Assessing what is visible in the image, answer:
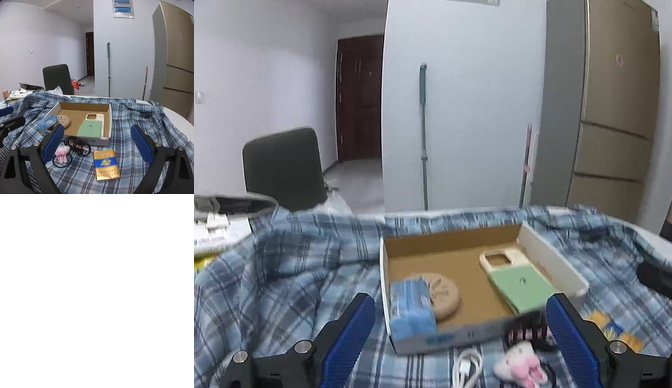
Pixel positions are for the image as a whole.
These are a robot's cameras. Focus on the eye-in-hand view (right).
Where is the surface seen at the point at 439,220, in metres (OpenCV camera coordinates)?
(0.012, 0.053, 0.503)

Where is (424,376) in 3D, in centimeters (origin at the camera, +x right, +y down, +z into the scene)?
(-1.4, 17.3, 19.2)

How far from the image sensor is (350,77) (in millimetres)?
3625

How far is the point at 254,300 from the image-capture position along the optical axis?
0.714 ft

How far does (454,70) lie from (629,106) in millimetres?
958

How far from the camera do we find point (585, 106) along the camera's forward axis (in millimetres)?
906

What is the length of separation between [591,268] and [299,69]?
128.13 inches

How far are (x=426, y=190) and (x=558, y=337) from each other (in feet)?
4.750

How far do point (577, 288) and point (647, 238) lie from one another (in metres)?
0.383

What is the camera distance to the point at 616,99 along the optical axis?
86.9cm

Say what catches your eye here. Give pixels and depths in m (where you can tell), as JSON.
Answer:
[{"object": "white-and-pink bunny hair tie", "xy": [520, 365]}, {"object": "blue tissue pack", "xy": [411, 307], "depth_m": 0.212}, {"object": "green case", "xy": [522, 287], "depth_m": 0.282}, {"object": "round beige disc", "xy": [443, 293], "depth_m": 0.284}, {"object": "cream phone case", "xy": [502, 262], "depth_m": 0.358}, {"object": "open cardboard box", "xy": [454, 335], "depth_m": 0.213}]

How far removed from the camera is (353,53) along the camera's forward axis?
11.437 ft

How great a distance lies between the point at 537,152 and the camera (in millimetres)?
1446

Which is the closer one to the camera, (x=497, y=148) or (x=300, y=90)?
(x=497, y=148)

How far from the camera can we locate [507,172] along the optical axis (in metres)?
1.517

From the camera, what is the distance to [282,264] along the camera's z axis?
0.300m

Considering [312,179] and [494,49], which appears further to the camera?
[494,49]

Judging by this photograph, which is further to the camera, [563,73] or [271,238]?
[563,73]
